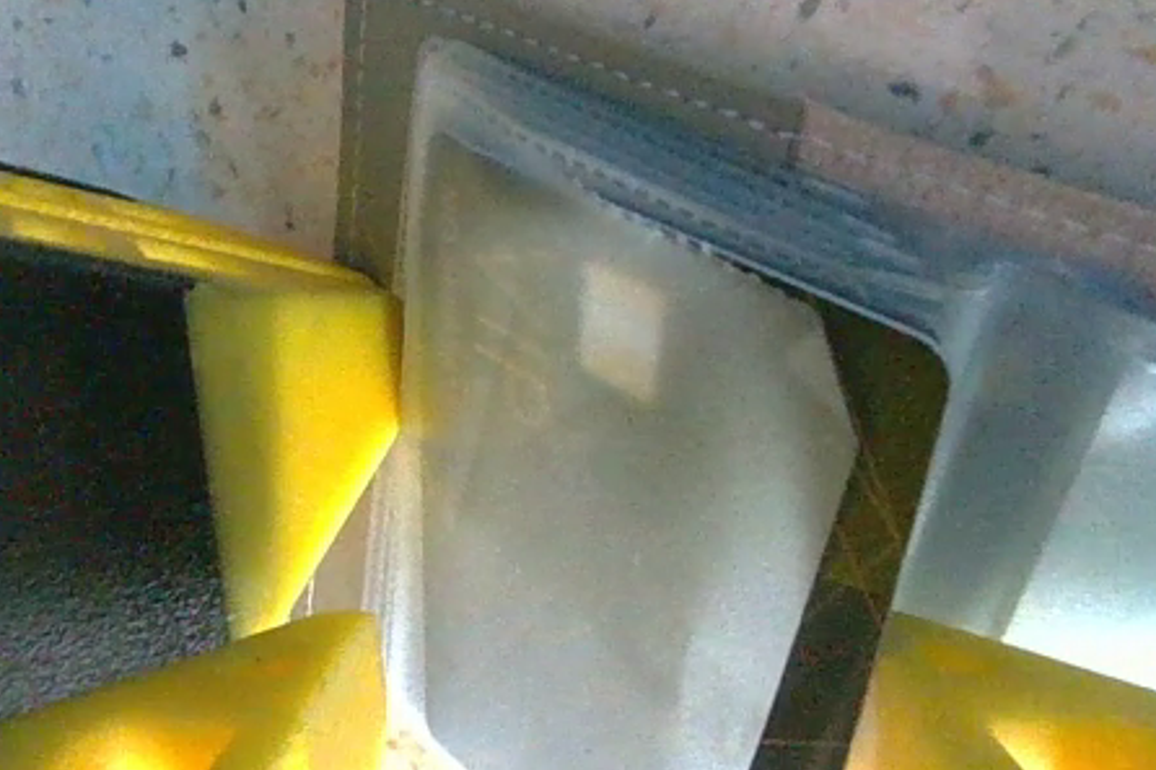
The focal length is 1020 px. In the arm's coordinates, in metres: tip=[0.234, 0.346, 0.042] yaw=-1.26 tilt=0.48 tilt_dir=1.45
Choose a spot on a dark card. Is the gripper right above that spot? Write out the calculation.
Dark card: pixel (882, 480)
Spot straight below the gripper: (661, 581)
Gap right in the image ≈ 0.022 m
Gap up in the image ≈ 0.017 m
Image right, in the arm's axes = (cos(yaw), sin(yaw)) = (cos(-1.26), sin(-1.26)) = (0.306, -0.952)
Image up, in the arm's axes = (-sin(yaw), cos(yaw)) = (0.952, 0.306)
Move = gap right × image right + gap up × image up = 0.022 × (0.306, -0.952) + 0.017 × (0.952, 0.306) = (0.023, -0.016) m
Target = tip + move = (0.234, 0.346) + (0.023, -0.016) = (0.257, 0.330) m
Length of the move = √(0.023² + (-0.016)²) = 0.028 m
Lined up (within 0.02 m)? 0.028 ≥ 0.02, so no
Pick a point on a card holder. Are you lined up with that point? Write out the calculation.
Card holder: pixel (371, 92)
Spot straight below the gripper: (661, 581)
Gap right in the image ≈ -0.044 m
Gap up in the image ≈ 0.048 m
Image right, in the arm's axes = (cos(yaw), sin(yaw)) = (cos(-1.26), sin(-1.26)) = (0.306, -0.952)
Image up, in the arm's axes = (-sin(yaw), cos(yaw)) = (0.952, 0.306)
Move = gap right × image right + gap up × image up = -0.044 × (0.306, -0.952) + 0.048 × (0.952, 0.306) = (0.032, 0.057) m
Target = tip + move = (0.234, 0.346) + (0.032, 0.057) = (0.266, 0.403) m
Length of the move = √(0.032² + 0.057²) = 0.065 m
Lined up (within 0.02 m)? 0.065 ≥ 0.02, so no
